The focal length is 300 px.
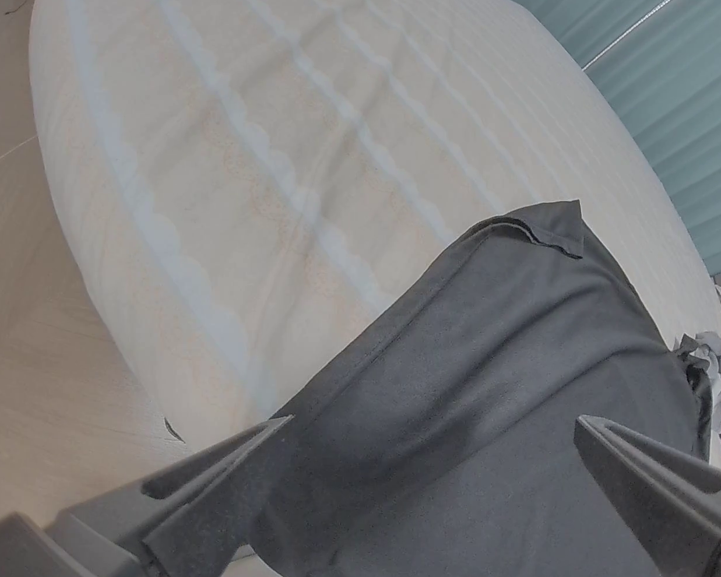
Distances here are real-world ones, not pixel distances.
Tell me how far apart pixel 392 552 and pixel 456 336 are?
125 millimetres

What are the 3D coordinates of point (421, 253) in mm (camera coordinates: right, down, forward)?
(39, -23, 192)

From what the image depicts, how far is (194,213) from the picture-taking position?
0.149 meters

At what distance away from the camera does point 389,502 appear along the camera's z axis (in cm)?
13.1

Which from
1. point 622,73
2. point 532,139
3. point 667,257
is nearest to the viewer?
point 532,139

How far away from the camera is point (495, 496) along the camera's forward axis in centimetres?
14.9

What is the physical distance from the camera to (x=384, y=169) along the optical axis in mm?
203

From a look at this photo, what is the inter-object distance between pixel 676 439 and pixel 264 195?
55.6 cm

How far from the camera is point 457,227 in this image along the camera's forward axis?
0.212 metres

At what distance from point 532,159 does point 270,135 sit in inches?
11.34

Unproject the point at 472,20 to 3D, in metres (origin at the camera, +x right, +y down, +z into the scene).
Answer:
(0.177, -0.495, 0.408)

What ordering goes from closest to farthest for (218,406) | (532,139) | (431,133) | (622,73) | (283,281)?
1. (218,406)
2. (283,281)
3. (431,133)
4. (532,139)
5. (622,73)

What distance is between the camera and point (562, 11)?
87.2 centimetres

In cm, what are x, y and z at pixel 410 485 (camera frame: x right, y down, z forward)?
(2.1, 10.0, 13.6)

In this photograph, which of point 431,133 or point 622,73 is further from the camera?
point 622,73

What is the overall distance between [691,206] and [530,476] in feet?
5.672

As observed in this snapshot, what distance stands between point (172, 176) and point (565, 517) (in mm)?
339

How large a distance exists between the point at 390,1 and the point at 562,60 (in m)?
0.771

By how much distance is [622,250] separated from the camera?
1.085 ft

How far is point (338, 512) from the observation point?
0.124 m

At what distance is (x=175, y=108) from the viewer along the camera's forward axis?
0.518 ft

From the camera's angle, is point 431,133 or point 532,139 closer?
point 431,133
